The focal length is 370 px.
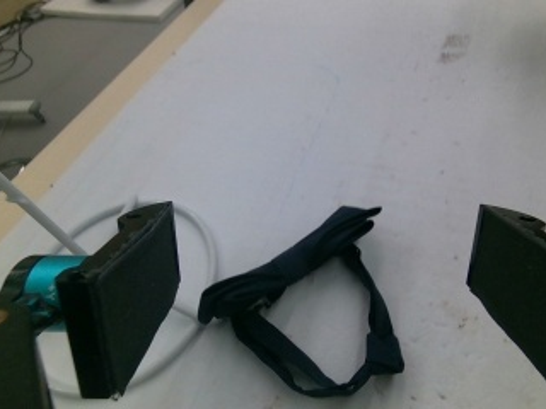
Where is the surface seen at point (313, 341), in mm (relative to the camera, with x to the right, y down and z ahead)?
(23, 77, 207)

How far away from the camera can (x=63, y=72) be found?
1766 millimetres

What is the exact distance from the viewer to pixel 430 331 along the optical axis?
19.8cm

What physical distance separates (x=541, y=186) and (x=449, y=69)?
145mm

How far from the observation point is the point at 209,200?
0.284 metres

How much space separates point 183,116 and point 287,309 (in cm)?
21.5

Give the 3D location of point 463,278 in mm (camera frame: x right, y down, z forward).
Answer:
(112, 44, 212)

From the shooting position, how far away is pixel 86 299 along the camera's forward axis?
0.208 ft

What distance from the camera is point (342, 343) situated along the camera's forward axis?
0.666 feet

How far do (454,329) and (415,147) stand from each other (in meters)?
0.140

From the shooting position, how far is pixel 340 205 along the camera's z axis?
26.0cm

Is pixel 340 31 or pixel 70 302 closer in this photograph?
pixel 70 302

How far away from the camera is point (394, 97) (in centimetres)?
31.8

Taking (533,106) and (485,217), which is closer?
(485,217)

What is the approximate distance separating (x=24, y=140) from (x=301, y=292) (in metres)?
1.630

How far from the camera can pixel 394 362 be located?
178 mm

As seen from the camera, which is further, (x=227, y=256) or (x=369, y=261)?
(x=227, y=256)

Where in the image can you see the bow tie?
(313, 299)
